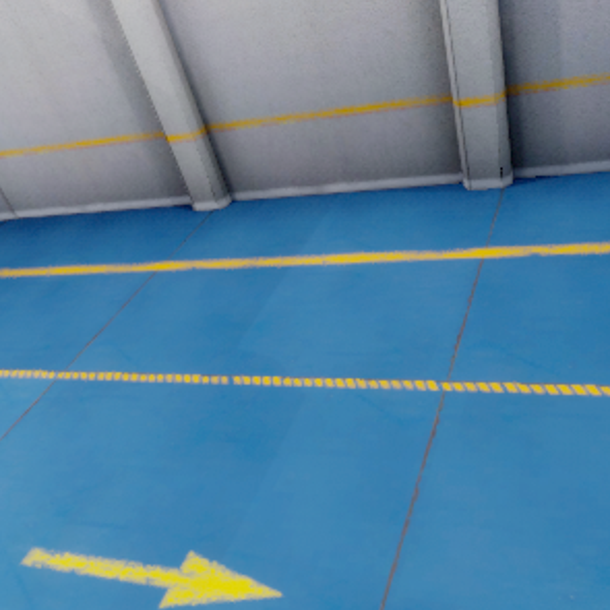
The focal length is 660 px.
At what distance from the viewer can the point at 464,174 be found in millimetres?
7967

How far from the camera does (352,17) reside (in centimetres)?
761

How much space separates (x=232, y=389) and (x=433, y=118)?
413 cm

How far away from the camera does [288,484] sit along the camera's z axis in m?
4.79

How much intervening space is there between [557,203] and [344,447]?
13.1 ft

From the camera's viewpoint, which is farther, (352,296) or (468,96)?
(468,96)

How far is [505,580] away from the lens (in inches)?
144

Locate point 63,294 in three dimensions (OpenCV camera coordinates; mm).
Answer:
(-2927, -77, 8547)

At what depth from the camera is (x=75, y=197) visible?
10.7 meters

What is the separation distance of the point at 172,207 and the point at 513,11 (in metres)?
5.35

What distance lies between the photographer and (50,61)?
9.41m

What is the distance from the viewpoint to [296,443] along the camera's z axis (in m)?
5.13

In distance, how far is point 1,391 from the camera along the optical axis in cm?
700

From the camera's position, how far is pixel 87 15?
8.82 metres

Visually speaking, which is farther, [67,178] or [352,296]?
[67,178]

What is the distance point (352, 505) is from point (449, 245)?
3.50m

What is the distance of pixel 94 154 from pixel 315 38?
390 cm

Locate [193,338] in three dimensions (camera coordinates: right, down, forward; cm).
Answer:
(-110, 37, 687)

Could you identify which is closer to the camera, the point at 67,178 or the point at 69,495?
the point at 69,495

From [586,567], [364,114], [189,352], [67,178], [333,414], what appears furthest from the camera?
[67,178]

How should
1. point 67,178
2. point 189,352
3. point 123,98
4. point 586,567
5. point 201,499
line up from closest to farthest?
1. point 586,567
2. point 201,499
3. point 189,352
4. point 123,98
5. point 67,178

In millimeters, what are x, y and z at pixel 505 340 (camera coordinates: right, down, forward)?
(1721, 313, 5473)

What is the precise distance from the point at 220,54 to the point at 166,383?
4312mm
